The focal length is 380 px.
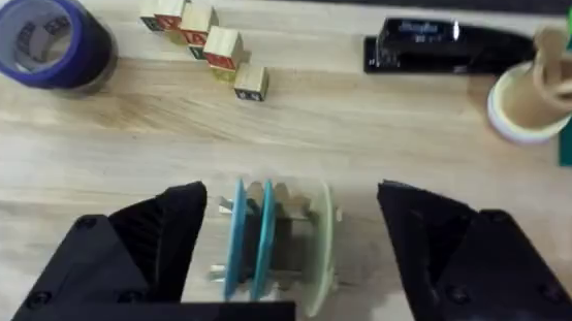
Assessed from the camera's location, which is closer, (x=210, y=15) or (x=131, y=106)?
(x=210, y=15)

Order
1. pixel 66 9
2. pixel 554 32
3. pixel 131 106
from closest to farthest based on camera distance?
pixel 554 32 < pixel 66 9 < pixel 131 106

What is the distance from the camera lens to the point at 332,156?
1.360 feet

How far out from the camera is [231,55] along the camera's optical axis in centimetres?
38.3

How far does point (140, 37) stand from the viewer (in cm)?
46.0

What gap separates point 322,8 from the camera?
456 millimetres

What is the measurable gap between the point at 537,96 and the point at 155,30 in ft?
1.36

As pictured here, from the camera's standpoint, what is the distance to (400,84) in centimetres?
42.9

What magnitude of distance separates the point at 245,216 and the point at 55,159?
263 millimetres

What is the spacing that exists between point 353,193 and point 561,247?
0.22 metres

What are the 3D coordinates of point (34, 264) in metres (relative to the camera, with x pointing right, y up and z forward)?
(-0.268, -0.111, 0.403)

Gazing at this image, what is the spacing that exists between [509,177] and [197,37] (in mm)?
363

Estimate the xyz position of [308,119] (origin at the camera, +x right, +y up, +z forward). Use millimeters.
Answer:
(25, 46, 426)

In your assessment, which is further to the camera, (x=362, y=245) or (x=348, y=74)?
(x=348, y=74)

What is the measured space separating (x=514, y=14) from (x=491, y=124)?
14.4cm

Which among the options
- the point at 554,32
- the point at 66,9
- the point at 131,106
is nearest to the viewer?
the point at 554,32

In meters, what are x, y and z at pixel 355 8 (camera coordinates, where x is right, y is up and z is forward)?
(0.083, 0.182, 0.453)

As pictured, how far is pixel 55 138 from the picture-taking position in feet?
1.43

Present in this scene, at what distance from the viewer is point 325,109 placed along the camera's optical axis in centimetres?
42.7

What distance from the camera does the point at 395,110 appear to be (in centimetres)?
42.3

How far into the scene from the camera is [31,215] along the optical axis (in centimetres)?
41.6

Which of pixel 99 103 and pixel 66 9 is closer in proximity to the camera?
pixel 66 9

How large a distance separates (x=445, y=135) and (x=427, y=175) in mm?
50
